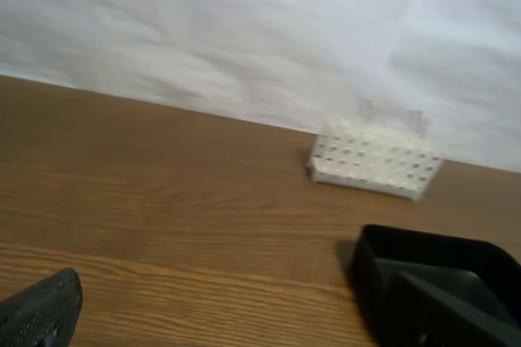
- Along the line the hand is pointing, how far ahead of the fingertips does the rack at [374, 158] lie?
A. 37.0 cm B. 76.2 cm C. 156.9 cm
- A
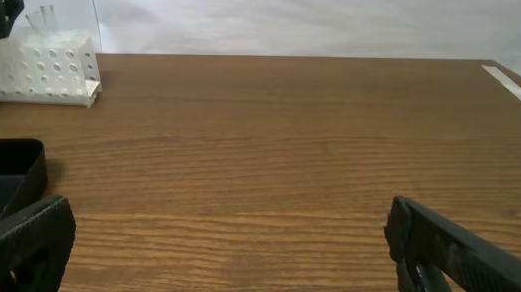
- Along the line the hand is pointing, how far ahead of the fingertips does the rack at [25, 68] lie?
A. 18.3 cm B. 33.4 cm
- B
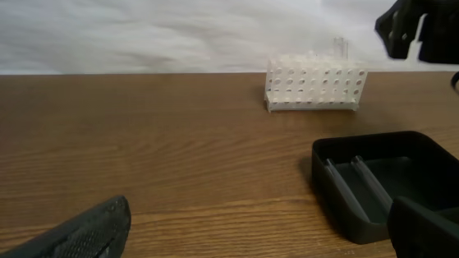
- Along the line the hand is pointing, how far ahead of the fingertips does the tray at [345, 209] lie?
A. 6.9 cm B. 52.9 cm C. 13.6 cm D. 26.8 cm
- C
